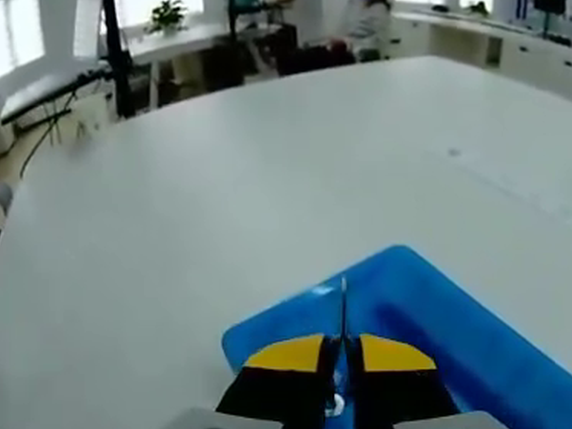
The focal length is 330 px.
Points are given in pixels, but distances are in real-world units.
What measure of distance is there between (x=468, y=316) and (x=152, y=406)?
196mm

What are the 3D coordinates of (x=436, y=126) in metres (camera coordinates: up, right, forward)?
(0.132, 0.226, 0.440)

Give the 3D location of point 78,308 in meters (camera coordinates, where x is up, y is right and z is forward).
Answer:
(-0.084, -0.179, 0.230)

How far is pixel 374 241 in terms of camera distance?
0.27 m

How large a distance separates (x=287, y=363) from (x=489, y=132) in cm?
48.2

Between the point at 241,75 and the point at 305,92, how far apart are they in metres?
1.67

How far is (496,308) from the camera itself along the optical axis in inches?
7.59

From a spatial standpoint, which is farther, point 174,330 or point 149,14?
point 149,14

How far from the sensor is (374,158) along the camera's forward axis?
0.38m

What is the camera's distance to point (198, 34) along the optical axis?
204.4 centimetres

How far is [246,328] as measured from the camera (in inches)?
6.17

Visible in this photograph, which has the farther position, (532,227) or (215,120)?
(215,120)

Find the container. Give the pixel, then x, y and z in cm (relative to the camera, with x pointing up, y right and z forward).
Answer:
(488, 371), at (-9.4, 10.9, 14.3)

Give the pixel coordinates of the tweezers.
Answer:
(342,316)

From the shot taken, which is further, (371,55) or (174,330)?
(371,55)

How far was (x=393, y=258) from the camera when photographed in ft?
0.60

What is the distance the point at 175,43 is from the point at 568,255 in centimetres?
213.5

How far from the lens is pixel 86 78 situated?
0.52m

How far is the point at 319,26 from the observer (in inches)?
161.48
